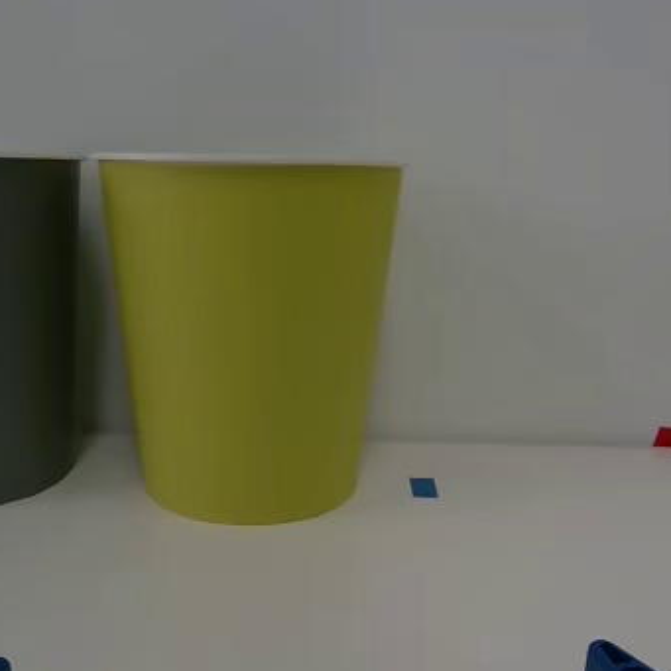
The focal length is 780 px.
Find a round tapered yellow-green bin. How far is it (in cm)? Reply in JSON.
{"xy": [252, 325], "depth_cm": 45.5}
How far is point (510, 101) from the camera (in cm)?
58.2
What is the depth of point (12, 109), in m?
0.584
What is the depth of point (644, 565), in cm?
47.7
